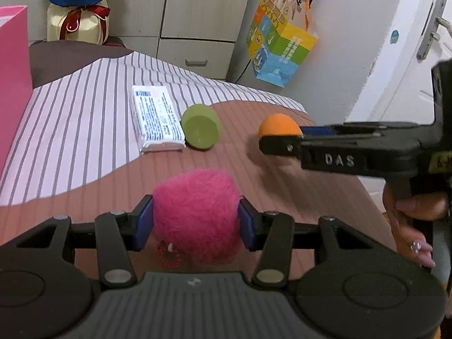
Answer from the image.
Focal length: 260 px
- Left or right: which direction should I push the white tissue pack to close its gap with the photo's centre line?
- right
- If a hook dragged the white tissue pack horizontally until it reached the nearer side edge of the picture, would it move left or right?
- left
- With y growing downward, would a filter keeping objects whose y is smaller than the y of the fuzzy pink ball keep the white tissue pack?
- yes
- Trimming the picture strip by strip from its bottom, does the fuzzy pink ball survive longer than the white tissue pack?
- no
